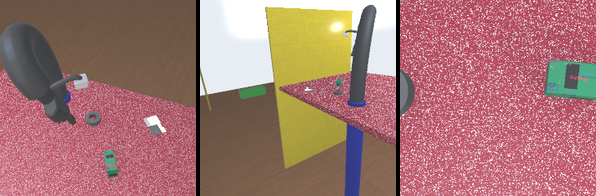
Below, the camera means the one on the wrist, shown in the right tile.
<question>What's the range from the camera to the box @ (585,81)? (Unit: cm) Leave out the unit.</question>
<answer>29.2</answer>
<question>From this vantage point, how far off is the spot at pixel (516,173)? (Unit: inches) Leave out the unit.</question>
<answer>13.2</answer>
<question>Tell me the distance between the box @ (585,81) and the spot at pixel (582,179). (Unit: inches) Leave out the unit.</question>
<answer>4.5</answer>
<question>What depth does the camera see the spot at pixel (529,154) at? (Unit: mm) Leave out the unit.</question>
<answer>336</answer>
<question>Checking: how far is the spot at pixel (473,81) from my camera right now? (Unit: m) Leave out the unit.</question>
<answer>0.349</answer>
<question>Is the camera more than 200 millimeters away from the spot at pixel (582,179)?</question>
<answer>Yes</answer>
